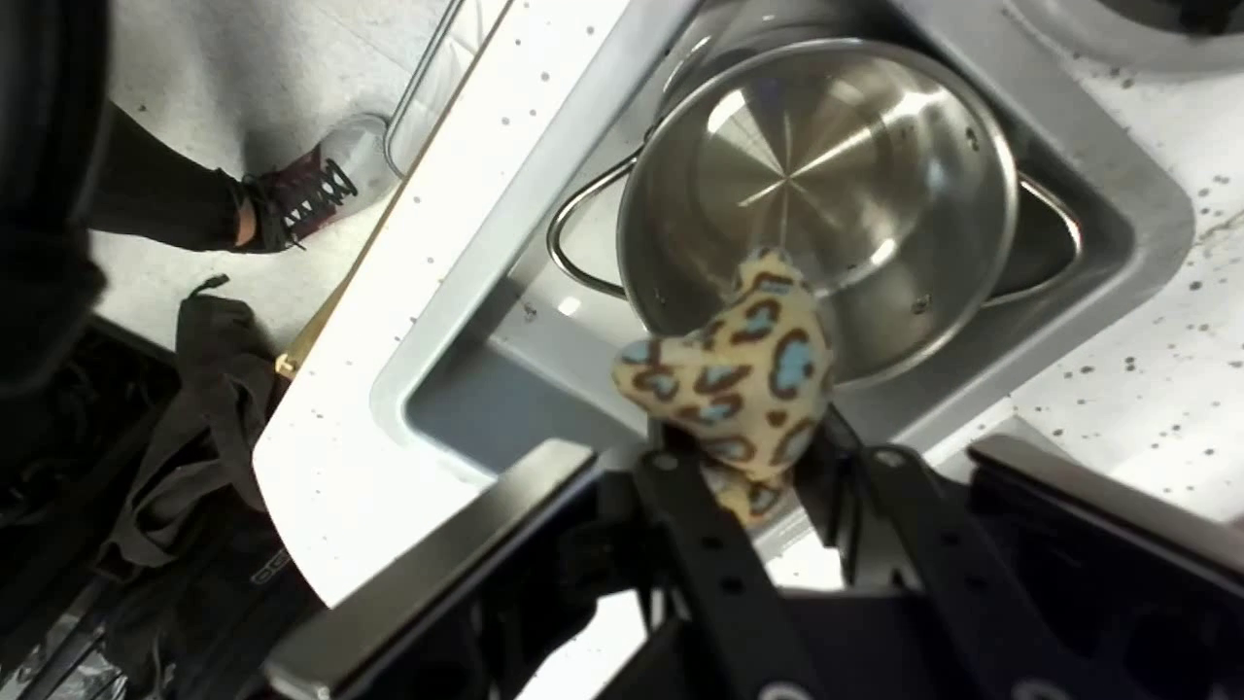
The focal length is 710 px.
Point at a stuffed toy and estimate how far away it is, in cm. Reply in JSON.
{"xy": [749, 378], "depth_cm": 13.5}
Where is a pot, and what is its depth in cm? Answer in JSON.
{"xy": [825, 186], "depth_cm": 25.9}
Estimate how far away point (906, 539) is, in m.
0.097
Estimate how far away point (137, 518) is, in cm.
93.9
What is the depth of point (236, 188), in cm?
82.5
